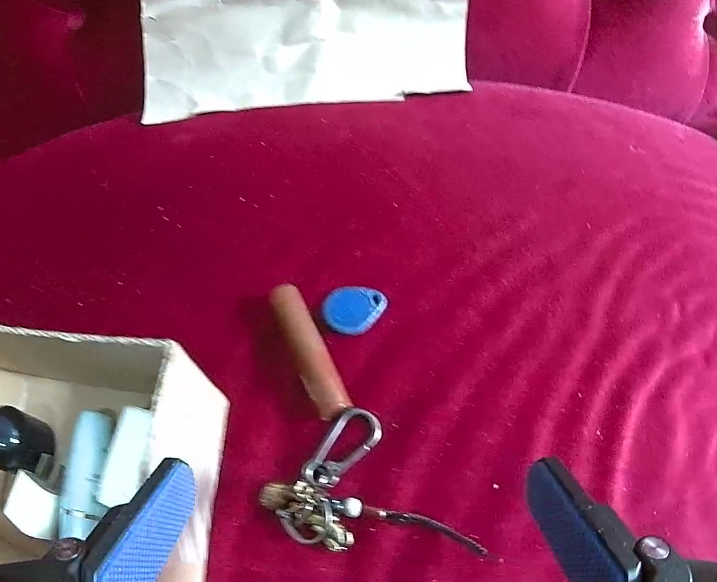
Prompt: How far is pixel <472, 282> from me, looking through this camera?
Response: Its depth is about 232 millimetres.

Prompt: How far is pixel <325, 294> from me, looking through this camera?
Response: Its depth is about 231 millimetres.

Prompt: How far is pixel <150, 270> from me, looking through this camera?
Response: Its depth is about 245 millimetres.

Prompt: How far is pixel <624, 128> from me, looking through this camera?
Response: Its depth is about 326 millimetres.

